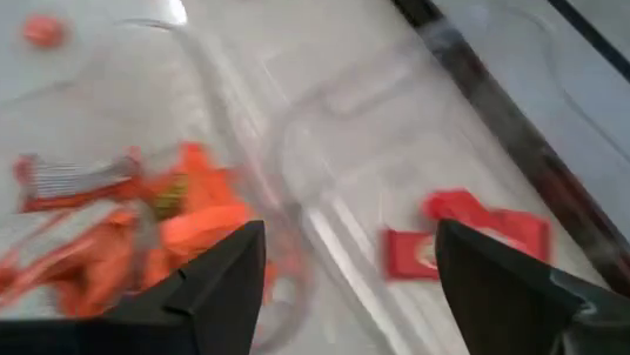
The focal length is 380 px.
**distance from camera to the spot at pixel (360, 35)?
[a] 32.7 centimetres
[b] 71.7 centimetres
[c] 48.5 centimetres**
[a]

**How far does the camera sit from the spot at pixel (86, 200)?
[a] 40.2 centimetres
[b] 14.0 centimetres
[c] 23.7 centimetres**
[c]

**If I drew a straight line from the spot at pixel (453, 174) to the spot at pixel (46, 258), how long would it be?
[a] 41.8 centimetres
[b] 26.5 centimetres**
[b]

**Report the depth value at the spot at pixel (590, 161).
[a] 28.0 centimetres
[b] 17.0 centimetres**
[a]

